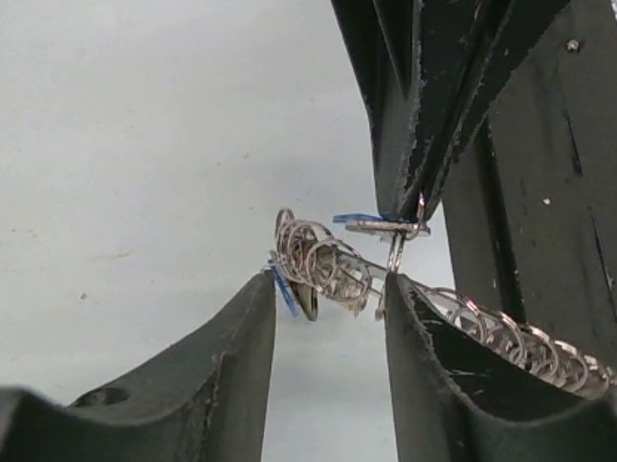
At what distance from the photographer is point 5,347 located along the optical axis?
1.283 feet

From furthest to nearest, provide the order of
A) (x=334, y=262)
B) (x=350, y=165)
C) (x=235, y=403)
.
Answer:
(x=350, y=165) > (x=334, y=262) > (x=235, y=403)

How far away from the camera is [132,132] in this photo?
42.7 centimetres

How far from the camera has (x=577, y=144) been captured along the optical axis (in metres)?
0.404

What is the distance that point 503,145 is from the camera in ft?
1.337

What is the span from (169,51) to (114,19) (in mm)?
54

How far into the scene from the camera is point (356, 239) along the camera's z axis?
1.286 feet

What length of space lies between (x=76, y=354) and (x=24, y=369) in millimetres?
34

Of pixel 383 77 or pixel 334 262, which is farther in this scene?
pixel 334 262

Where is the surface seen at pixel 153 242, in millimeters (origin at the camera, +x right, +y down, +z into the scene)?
(-106, 7, 404)

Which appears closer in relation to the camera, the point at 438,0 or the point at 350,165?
the point at 438,0

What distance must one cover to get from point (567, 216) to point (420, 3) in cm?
31.3

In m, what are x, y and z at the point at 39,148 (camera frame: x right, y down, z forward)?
(-0.195, -0.060, 0.426)

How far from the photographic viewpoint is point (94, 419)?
4.4cm

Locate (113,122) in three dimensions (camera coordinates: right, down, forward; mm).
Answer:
(-143, -80, 430)

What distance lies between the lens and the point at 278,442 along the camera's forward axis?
366 mm

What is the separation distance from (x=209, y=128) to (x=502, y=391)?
37.9 centimetres

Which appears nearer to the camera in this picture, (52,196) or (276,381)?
(276,381)

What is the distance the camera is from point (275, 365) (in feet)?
1.240

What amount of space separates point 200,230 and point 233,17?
174mm

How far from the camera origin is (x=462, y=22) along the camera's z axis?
12.5 centimetres

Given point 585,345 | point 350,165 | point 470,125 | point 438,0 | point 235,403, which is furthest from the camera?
point 350,165

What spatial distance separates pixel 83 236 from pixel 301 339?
0.548 ft
